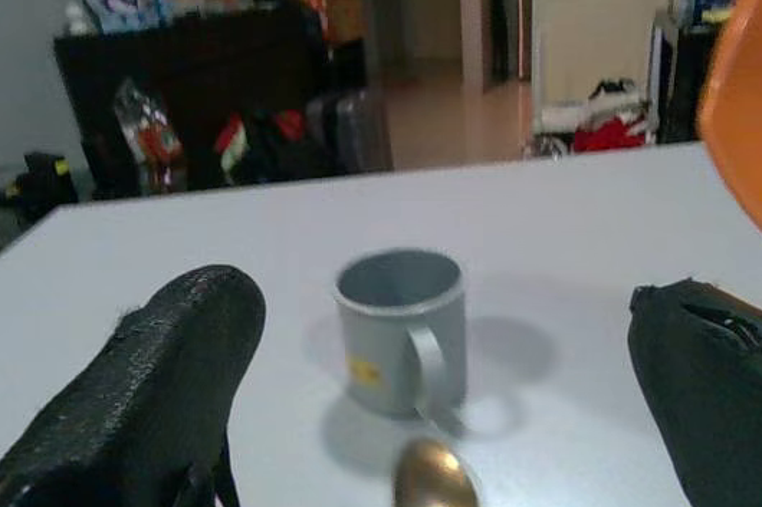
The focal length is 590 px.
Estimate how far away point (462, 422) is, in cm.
34.1
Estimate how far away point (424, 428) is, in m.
0.339
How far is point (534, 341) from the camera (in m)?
0.407
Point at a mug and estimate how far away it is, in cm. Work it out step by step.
Location: (398, 296)
Endpoints: (398, 249), (401, 415)
Span in pixels = √((401 - 398)² + (415 - 249)²) = 166 px
Physical span ≈ 10.3 cm
Depth = focal length × physical span / span in pixels = 590 × 10.3 / 166 = 36.6 cm
